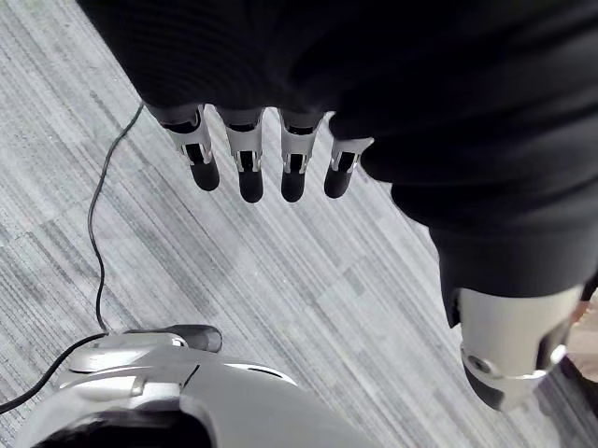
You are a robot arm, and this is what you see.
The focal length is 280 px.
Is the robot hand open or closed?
The hand is open, with its thumb held well away from the other fingers.
Can you tell how far the floor located at (308, 271) is from the camera in m? Reply in plain English.
It's roughly 0.664m from the lens.
What is the distance between the point at (252, 247) and the floor located at (308, 271), measured point to point in m? Reply in plain English.
Approximately 0.142m.
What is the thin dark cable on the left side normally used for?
Carrying power or data
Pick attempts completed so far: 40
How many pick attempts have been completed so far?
So far, 40 pick attempts have been completed.
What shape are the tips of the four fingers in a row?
The fingertips are rounded at the ends.
